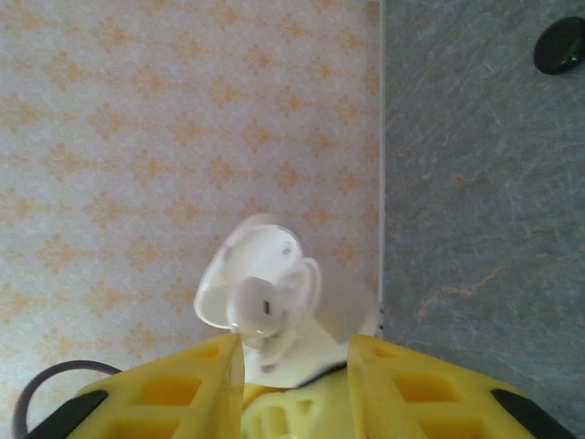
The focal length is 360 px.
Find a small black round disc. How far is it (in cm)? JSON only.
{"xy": [559, 49], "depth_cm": 33.1}
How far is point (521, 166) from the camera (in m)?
0.386
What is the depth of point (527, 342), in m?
0.375
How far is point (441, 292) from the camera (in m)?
0.499
